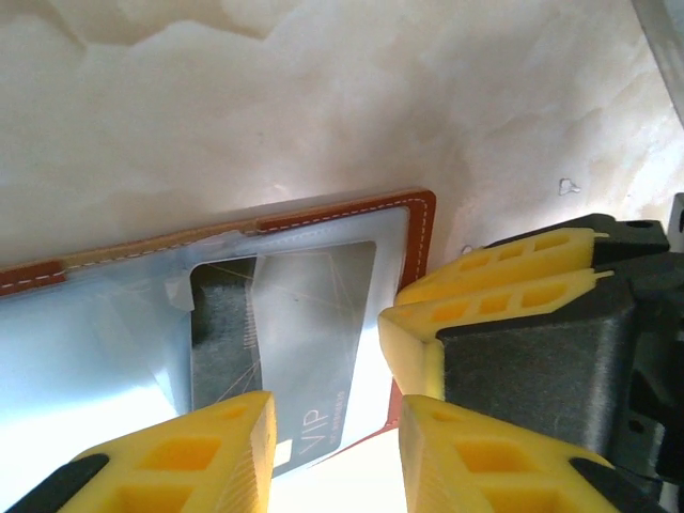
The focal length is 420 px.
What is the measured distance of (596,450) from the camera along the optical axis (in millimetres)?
85

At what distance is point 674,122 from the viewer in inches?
7.36

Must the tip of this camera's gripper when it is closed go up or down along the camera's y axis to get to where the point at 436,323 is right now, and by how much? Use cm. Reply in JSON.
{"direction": "up", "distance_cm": 1.9}

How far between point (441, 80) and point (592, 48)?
66mm

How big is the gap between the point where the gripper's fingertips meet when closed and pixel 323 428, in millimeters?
61

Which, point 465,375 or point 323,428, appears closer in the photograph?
point 465,375

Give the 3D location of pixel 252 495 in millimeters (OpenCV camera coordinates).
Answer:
(-14, 41, 72)

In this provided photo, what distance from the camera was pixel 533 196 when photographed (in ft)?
0.526

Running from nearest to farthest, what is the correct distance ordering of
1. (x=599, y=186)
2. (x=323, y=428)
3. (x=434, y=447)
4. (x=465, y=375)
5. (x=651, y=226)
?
(x=434, y=447) → (x=465, y=375) → (x=651, y=226) → (x=323, y=428) → (x=599, y=186)

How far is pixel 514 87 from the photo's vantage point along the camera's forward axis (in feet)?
0.428

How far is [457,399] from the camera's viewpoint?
9.7 centimetres

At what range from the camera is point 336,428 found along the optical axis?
6.03 inches

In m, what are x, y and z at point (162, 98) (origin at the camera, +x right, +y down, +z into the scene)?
(-0.035, -0.033, 0.085)

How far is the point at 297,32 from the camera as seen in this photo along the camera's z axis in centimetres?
9.2

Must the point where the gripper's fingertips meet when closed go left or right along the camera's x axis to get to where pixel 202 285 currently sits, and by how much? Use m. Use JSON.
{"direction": "left", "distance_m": 0.033}

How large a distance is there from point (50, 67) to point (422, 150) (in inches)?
3.60

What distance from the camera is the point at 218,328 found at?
11.0 centimetres

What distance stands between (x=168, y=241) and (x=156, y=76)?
1.40 inches

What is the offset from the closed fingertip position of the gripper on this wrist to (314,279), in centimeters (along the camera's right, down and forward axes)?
(-0.6, -2.9, 2.3)

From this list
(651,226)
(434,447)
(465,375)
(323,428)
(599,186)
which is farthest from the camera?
(599,186)

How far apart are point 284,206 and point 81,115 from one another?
0.160ft

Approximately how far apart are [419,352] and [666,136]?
177mm

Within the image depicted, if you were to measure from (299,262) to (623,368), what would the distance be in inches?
2.95

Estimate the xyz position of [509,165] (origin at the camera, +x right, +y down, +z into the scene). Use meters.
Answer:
(0.061, -0.033, 0.146)

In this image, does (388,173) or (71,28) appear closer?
(71,28)

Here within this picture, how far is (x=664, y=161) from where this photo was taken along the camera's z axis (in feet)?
0.653

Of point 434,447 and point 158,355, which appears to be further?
point 158,355
